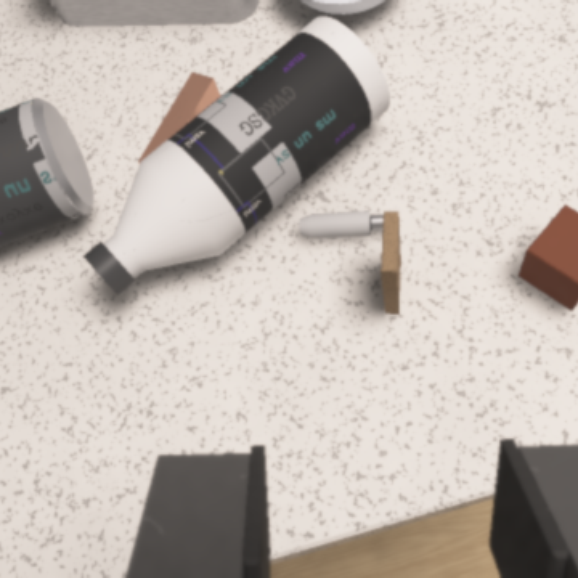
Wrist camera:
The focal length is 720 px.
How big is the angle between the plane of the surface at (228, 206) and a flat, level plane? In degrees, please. 61 degrees
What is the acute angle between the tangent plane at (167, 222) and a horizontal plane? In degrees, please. 45 degrees
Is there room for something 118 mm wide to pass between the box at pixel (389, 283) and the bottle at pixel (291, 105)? No
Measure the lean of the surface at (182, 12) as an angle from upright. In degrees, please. 0 degrees
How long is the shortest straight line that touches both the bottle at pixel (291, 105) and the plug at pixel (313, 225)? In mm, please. 15 mm
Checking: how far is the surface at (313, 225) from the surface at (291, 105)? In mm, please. 70 mm
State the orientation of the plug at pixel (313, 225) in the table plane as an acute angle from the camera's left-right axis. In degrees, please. 1 degree
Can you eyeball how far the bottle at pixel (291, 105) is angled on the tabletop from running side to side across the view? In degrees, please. 42 degrees
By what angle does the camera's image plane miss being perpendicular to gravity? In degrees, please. 25 degrees
